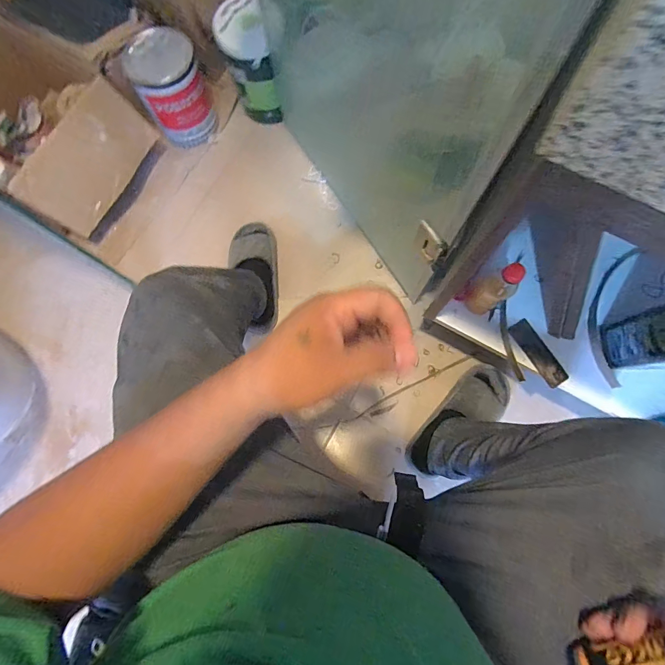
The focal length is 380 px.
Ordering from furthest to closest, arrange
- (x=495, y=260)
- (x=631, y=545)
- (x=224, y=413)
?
(x=495, y=260) → (x=631, y=545) → (x=224, y=413)

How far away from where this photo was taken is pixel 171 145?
1021 millimetres

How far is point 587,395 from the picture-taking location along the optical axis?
27.48 inches

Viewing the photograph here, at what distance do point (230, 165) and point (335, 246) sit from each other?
38.8 cm

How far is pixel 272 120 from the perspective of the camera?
1.050m

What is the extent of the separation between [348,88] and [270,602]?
105.4 centimetres

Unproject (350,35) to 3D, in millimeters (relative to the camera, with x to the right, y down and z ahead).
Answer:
(42, -700, 892)

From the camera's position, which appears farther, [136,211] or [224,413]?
[136,211]

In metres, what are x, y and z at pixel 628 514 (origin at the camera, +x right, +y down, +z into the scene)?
(0.276, 0.170, 0.353)

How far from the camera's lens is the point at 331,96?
3.171 feet

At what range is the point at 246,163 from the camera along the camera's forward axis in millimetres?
1056

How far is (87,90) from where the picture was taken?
2.852 feet

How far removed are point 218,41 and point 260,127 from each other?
0.216 metres

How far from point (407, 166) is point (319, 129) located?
267 mm

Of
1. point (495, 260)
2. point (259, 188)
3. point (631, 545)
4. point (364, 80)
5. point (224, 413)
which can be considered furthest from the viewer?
point (259, 188)

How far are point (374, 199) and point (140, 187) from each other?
0.626 m

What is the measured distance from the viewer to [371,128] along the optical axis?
3.137 feet

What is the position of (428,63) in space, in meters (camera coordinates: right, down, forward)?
(0.215, -0.603, 0.849)

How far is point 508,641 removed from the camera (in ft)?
1.089

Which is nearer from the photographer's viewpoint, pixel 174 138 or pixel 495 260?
pixel 495 260

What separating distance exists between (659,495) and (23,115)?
1.509m

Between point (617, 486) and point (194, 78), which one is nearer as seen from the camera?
point (617, 486)

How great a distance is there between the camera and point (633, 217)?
2.398 feet
